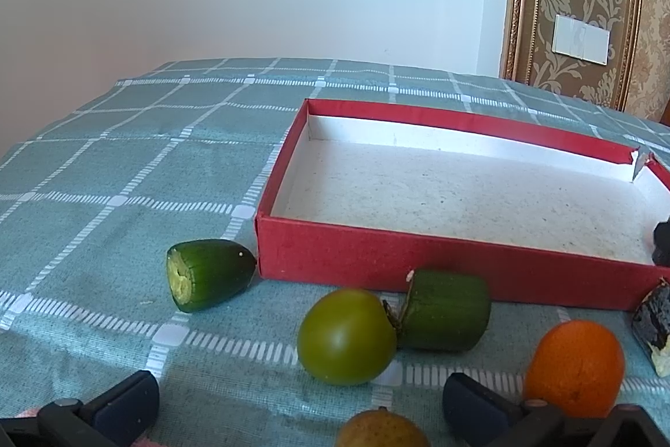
Operator: How wide is the yellow-green fruit at x=347, y=338 where the fingers would close on it? Tell me briefly.
Robot: Probably around 3.4 centimetres.
Operator: What depth would a depth sensor at the camera report for the yellow-green fruit at x=347, y=338? Tell me briefly.
Robot: That's 14.2 centimetres.
